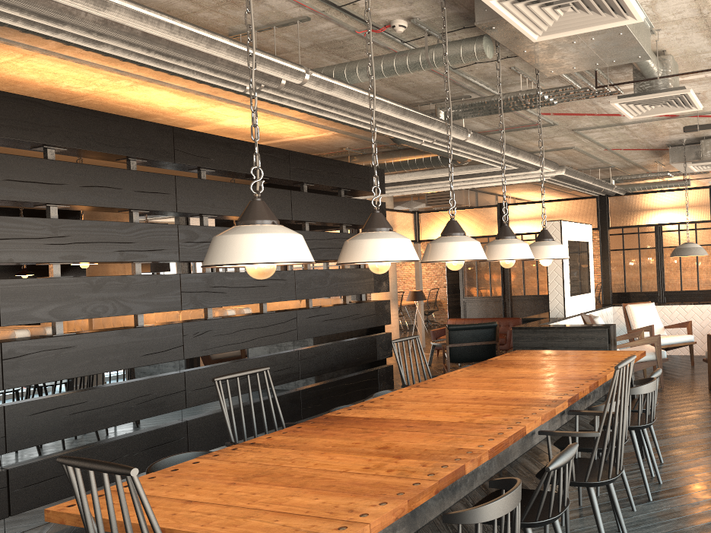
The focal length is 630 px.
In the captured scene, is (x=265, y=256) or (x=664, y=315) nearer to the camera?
(x=265, y=256)

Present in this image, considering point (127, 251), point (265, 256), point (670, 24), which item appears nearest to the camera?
point (265, 256)

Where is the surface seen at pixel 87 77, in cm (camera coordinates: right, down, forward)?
(-192, -143, 560)

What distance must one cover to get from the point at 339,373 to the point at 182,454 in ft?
12.8

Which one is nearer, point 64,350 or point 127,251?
point 64,350

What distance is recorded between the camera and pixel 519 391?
11.6ft

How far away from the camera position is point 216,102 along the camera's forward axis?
20.5 feet

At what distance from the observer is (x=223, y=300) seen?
5897 mm

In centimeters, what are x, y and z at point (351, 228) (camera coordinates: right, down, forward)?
(-2, -45, 787)

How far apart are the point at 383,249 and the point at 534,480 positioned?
246 centimetres

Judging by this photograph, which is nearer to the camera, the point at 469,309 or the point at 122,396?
the point at 122,396

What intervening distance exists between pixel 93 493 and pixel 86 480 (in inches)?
127

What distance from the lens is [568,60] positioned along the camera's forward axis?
3.97m

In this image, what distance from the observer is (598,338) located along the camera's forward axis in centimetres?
647

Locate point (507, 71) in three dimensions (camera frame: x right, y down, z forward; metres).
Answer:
(1.19, -1.58, 5.01)

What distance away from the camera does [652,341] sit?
6787mm

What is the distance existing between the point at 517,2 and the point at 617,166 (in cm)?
763

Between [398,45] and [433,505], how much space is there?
332cm

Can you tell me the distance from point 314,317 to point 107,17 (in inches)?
153

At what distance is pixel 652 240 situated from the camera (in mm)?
10891

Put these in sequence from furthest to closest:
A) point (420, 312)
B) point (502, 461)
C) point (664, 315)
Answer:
point (420, 312), point (664, 315), point (502, 461)

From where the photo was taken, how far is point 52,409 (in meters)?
4.84

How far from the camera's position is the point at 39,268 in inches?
434
